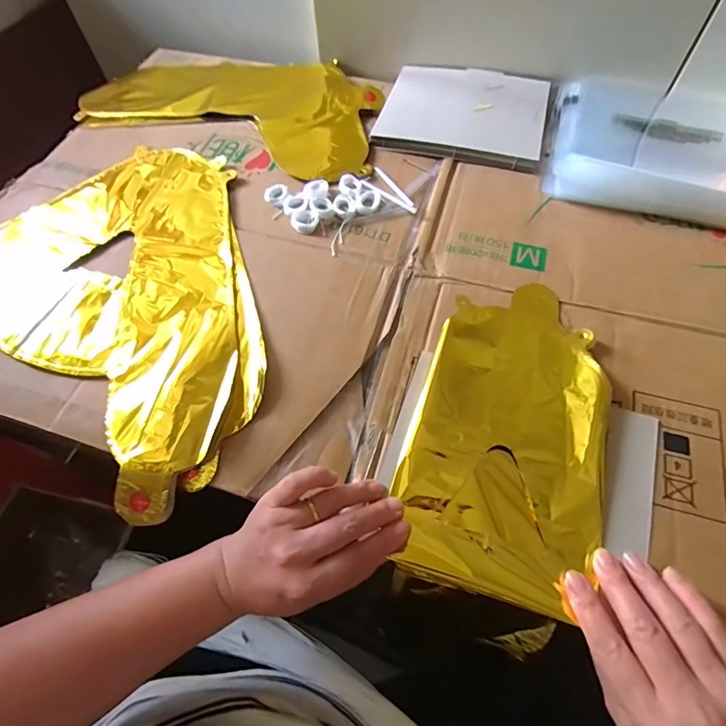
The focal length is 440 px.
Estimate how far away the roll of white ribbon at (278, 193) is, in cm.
48.3
